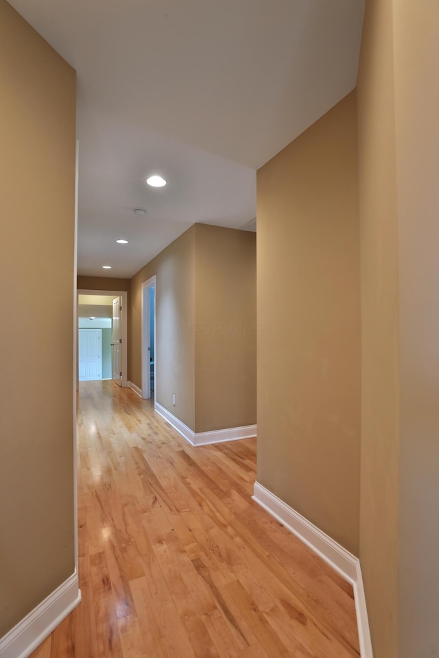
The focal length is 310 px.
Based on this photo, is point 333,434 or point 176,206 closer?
point 333,434

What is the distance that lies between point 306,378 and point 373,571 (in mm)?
943

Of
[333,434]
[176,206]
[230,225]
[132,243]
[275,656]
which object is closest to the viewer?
[275,656]

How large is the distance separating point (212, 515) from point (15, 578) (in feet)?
4.11

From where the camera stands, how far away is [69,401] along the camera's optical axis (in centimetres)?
143

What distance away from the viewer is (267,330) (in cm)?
224

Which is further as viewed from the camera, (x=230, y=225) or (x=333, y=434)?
(x=230, y=225)

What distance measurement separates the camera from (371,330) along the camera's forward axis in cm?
120

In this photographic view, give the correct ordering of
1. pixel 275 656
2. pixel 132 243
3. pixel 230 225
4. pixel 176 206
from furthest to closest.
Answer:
pixel 132 243 > pixel 230 225 > pixel 176 206 > pixel 275 656

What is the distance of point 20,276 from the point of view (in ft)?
3.91

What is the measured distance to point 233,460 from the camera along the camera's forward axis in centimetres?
305

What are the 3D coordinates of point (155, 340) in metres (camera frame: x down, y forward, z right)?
(0.20, 5.02, -1.04)

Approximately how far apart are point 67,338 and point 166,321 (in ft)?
9.98

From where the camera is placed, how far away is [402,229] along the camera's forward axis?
29.6 inches

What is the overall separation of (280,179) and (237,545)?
7.69ft

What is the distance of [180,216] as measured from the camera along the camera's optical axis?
328 centimetres

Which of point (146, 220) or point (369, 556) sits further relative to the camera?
point (146, 220)

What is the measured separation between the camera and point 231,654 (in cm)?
118

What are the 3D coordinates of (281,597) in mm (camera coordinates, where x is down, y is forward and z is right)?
(1262, 1449, 292)

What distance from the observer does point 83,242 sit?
167 inches

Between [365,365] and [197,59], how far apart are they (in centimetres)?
156

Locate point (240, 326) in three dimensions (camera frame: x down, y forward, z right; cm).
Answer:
(-3, 370, 25)

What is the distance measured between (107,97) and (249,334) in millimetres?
2653
